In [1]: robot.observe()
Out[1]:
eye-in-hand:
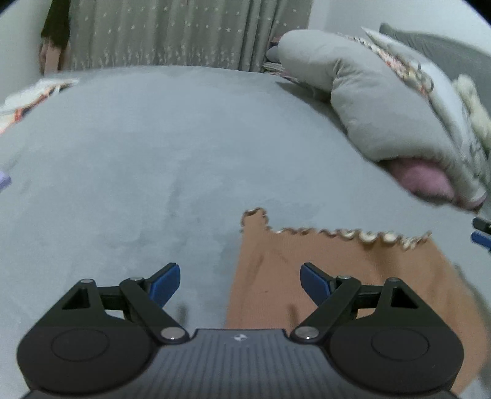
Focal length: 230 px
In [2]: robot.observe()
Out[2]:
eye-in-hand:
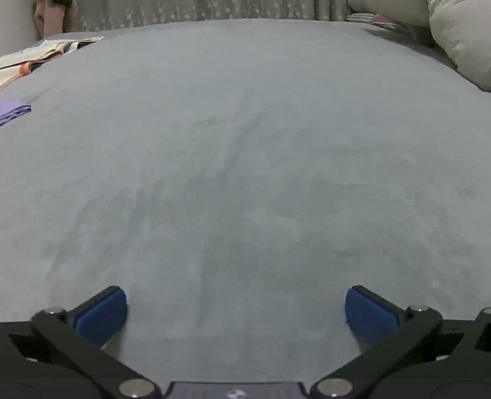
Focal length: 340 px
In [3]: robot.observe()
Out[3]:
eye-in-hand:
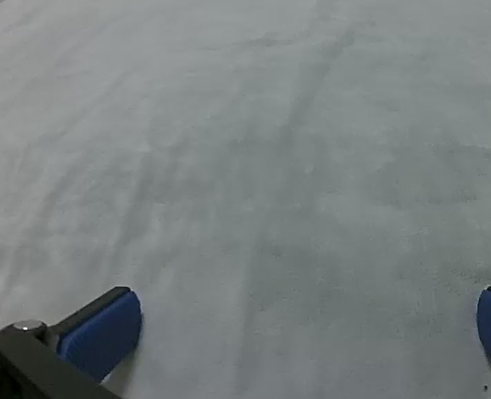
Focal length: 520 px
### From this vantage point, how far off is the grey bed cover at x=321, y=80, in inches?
10 inches

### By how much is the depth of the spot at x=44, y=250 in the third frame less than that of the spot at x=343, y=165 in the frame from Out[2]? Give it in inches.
3 inches

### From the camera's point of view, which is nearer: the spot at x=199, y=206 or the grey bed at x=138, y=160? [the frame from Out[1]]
The spot at x=199, y=206

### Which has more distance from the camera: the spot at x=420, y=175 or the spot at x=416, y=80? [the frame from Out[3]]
The spot at x=416, y=80

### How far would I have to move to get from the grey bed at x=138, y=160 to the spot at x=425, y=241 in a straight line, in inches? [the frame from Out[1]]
19 inches

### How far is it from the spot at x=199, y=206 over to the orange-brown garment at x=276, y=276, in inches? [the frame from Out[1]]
5 inches

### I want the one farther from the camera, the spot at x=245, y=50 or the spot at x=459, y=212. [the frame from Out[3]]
The spot at x=245, y=50

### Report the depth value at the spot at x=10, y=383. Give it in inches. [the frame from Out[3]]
4 inches

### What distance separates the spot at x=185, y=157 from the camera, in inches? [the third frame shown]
8 inches

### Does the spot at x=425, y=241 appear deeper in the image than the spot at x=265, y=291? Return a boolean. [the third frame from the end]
True

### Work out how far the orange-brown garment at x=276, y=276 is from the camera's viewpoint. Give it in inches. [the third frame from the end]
8 inches

